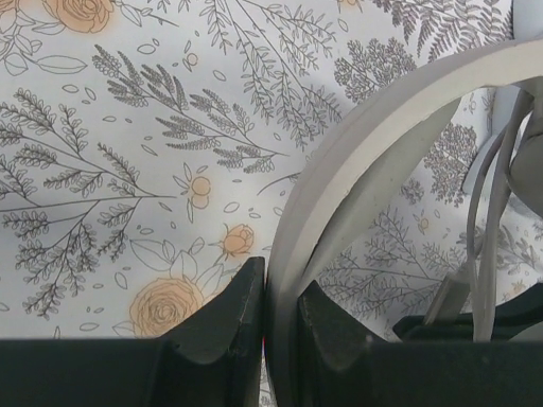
<question>I want the one farther from the camera, the spot at 42,336 or the spot at 273,378.</question>
<answer>The spot at 42,336.</answer>
<question>Please report the distance between the lens and the spot at 304,6.</question>
<answer>Maybe 251 mm.</answer>
<question>Tell me whether the spot at 449,176 is closer to the camera than the spot at 112,4. Return a boolean.</question>
<answer>False</answer>
<question>How far from the camera would you say the spot at 241,320 is?</question>
<answer>88 mm from the camera.</answer>
<question>The spot at 449,176 to the spot at 241,320, how far?</question>
<answer>267 mm</answer>
<question>Please tell me the depth of the spot at 15,102 as seen from the camera.</question>
<answer>Its depth is about 192 mm.</answer>
